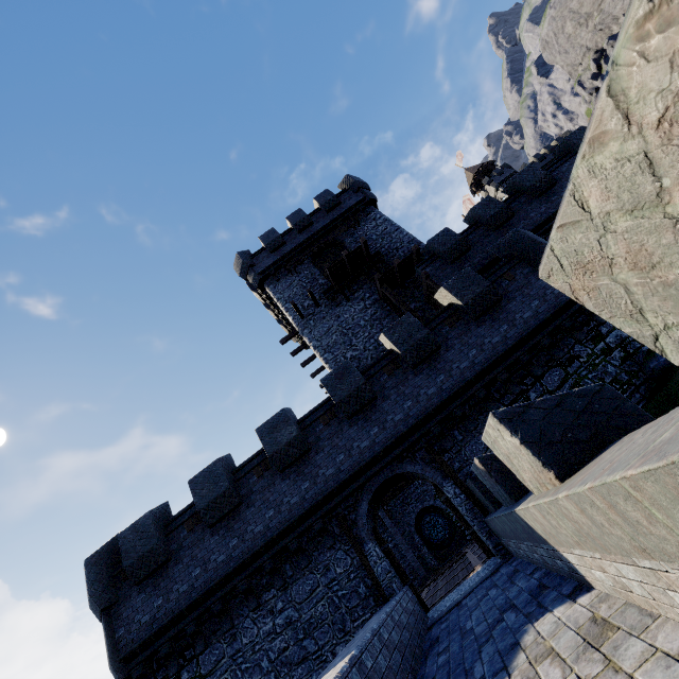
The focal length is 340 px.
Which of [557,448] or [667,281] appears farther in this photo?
[557,448]

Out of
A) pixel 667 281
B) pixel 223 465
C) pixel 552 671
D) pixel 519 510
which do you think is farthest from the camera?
pixel 223 465

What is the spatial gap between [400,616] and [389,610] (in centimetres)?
64

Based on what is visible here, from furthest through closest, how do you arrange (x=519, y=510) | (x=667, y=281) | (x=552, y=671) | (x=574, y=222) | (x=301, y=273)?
(x=301, y=273) → (x=519, y=510) → (x=552, y=671) → (x=574, y=222) → (x=667, y=281)

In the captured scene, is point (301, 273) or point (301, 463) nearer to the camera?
point (301, 463)

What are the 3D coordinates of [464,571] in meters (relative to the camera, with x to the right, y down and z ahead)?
(5.05, 9.40, 13.77)

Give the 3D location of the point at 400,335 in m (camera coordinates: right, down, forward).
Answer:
(2.29, -0.14, 12.76)

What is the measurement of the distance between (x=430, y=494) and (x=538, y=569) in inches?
872

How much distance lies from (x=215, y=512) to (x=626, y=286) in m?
13.1

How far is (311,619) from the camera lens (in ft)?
33.4

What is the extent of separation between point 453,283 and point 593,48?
10413cm

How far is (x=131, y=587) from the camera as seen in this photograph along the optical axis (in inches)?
457

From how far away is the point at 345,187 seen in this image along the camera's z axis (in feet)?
85.0

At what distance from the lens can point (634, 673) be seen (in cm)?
243

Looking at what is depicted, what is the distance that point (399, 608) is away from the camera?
8008 mm

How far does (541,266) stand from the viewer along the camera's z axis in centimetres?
182

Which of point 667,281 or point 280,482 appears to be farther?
point 280,482

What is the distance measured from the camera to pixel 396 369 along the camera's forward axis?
12.7 metres

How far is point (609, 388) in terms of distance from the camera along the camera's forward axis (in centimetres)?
387

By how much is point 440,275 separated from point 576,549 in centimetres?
1522

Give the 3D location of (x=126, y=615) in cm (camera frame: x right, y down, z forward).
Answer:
(-702, 912, 1120)

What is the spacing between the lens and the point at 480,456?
6598mm

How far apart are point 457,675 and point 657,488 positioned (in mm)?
5069
